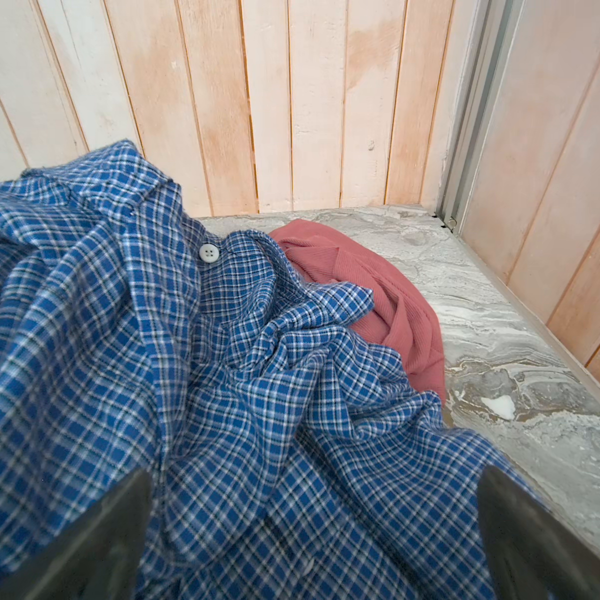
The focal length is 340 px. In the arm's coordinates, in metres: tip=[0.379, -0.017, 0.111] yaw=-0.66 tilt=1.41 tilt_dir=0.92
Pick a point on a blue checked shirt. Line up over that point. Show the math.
Blue checked shirt: at (167, 364)
Where the gripper would land: (314, 574)
Gap right in the image ≈ -0.056 m
Gap up in the image ≈ 0.044 m
Image right, in the arm's axes = (cos(yaw), sin(yaw)) = (cos(-0.66), sin(-0.66)) = (0.790, -0.613)
Image up, in the arm's axes = (-sin(yaw), cos(yaw)) = (0.613, 0.790)
Move = gap right * image right + gap up * image up = -0.056 * (0.790, -0.613) + 0.044 * (0.613, 0.790) = (-0.017, 0.069) m
Goal = tip + move = (0.379, -0.017) + (-0.017, 0.069) = (0.362, 0.052) m
Length of the move = sqrt((-0.017)^2 + 0.069^2) = 0.071 m
Already lined up (within 0.02 m)? 0.071 >= 0.02, so no
